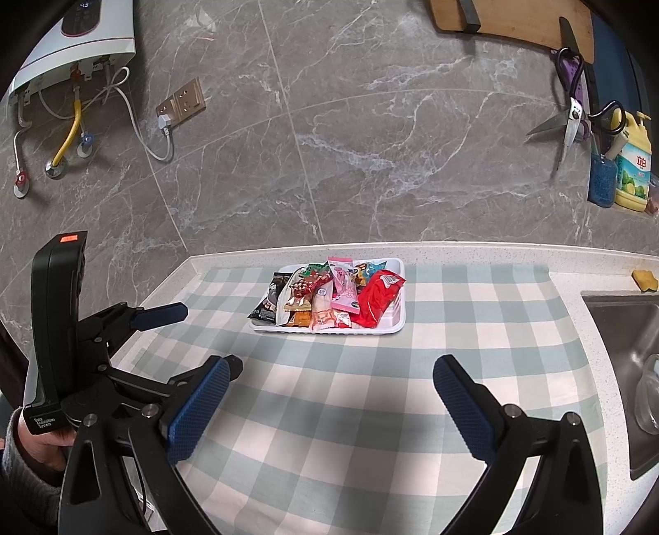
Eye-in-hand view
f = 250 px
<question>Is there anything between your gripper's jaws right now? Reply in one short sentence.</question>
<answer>No, the jaws are open and not holding anything.</answer>
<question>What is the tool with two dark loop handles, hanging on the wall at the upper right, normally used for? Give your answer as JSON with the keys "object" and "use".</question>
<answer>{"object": "scissors", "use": "cutting things"}</answer>
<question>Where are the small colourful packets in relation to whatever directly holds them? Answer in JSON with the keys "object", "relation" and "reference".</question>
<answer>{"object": "colourful packets", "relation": "in", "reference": "white tray"}</answer>
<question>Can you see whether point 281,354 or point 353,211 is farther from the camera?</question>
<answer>Point 353,211.</answer>
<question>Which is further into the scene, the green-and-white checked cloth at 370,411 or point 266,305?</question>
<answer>Point 266,305.</answer>
